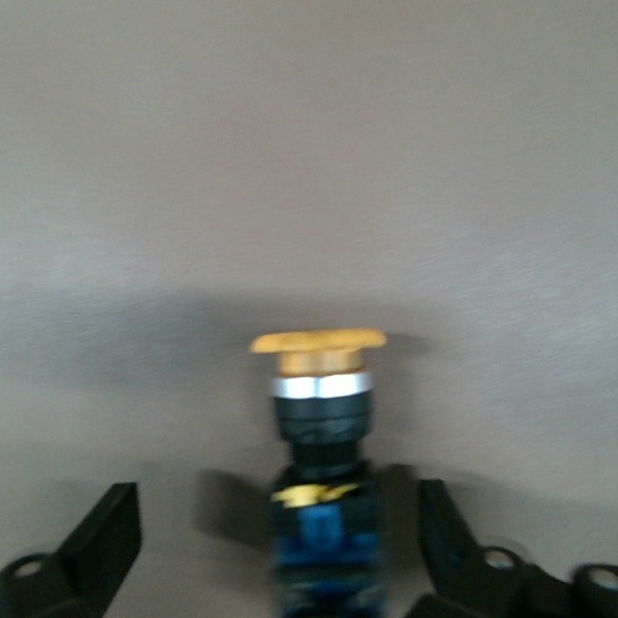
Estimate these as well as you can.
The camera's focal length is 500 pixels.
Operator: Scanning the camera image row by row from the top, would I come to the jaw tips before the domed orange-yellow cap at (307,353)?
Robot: No.
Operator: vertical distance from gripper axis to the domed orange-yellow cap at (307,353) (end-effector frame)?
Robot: Up by 5.1 centimetres.
